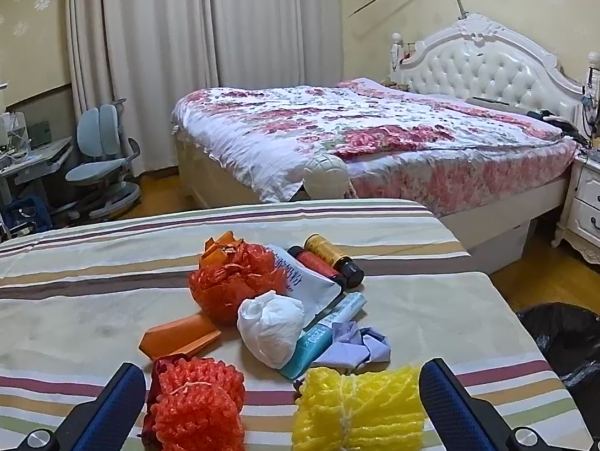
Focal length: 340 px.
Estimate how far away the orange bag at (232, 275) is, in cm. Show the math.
Real span ≈ 7.5 cm
Edges: (195, 299), (270, 251)
Span in pixels = √((270 - 195)² + (299 - 251)²) = 89 px
Depth = focal length × real span / span in pixels = 340 × 7.5 / 89 = 28.7 cm
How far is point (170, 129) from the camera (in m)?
2.63
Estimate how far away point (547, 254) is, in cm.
144.3
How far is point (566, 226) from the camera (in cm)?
138.4
